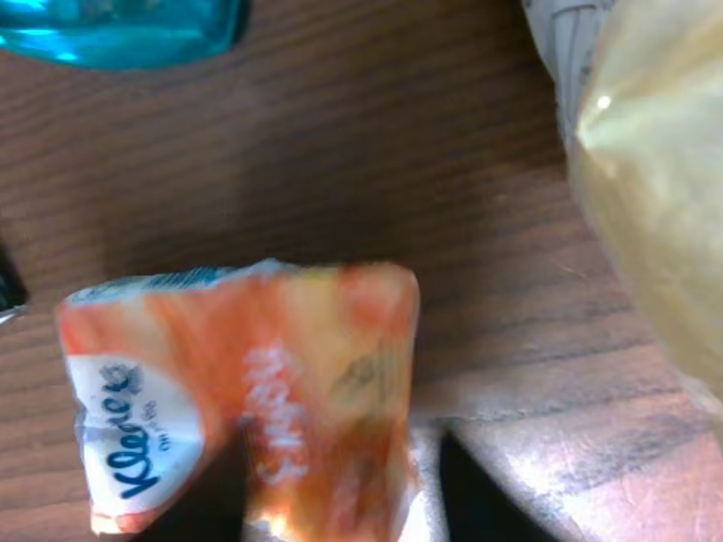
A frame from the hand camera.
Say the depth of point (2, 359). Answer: about 0.123 metres
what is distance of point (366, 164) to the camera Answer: about 0.111 metres
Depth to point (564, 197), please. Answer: about 0.109 metres
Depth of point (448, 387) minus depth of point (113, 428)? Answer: about 0.026 metres
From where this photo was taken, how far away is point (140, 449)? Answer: about 0.089 metres
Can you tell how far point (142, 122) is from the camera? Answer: about 0.113 metres
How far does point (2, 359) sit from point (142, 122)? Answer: about 0.072 metres
